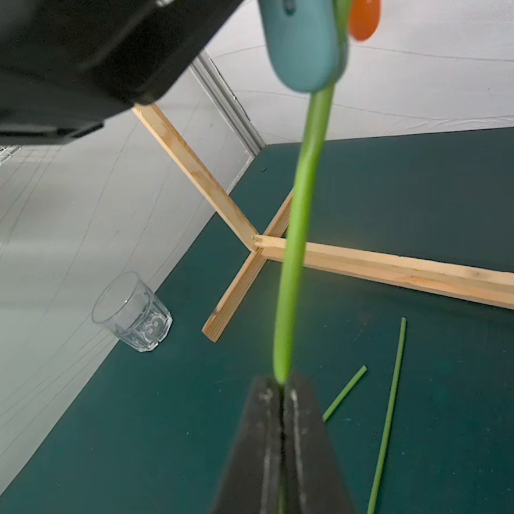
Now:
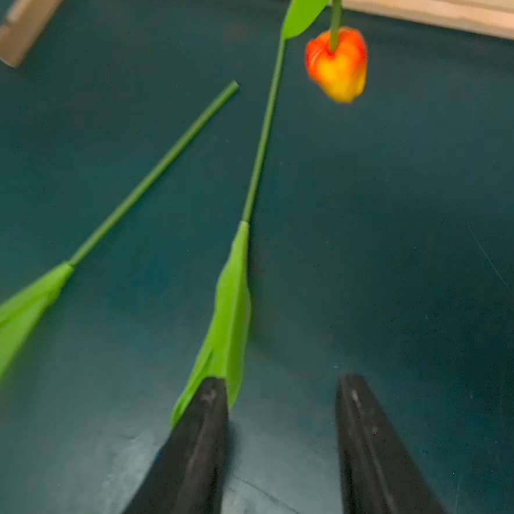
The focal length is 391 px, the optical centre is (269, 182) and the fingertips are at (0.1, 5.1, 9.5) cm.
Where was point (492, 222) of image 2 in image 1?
out of view
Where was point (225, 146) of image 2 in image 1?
[356, 429]
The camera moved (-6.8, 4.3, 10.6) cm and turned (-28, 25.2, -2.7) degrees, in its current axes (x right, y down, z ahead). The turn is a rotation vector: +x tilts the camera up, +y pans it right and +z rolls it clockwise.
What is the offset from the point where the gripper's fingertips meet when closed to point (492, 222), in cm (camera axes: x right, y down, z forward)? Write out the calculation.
Match in image 1: out of view, so can't triangulate
Depth by eye ≈ 26.2 cm
Right of the camera = (x - centre x) * depth / focal length = (492 - 269) * 26.2 / 391 = 14.9 cm
Down from the camera = (y - centre y) * depth / focal length = (222 - 182) * 26.2 / 391 = 2.7 cm
Offset = (right, down, depth) - fingertips = (14.9, 2.7, 26.2) - (0.1, 5.1, 9.5) = (14.8, -2.4, 16.7) cm
Would the fingertips close on that exact spot? no
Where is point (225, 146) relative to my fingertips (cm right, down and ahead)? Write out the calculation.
Match in image 1: (356, 429)
Lens distortion: small, but non-square pixels can throw off triangulation
Depth by eye ≈ 31.8 cm
Right of the camera ≈ -3.6 cm
Down from the camera ≈ -2.7 cm
Offset = (right, down, depth) - fingertips = (-3.6, -2.7, 31.8) - (0.1, 5.1, 9.5) = (-3.7, -7.8, 22.3) cm
Would the fingertips close on that exact spot? no
